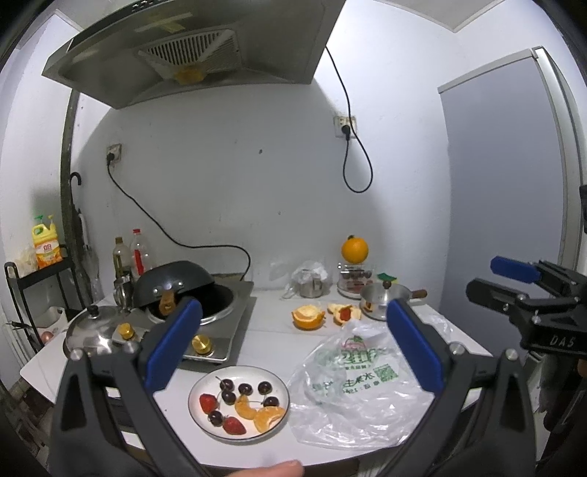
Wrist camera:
nearest pick (pixel x=163, y=282, the bag at x=359, y=382): The bag at x=359, y=382.
pixel x=315, y=119 depth: 78.7 cm.
the bag at x=359, y=382 ↔ pixel x=383, y=88 distance: 107.6 cm.
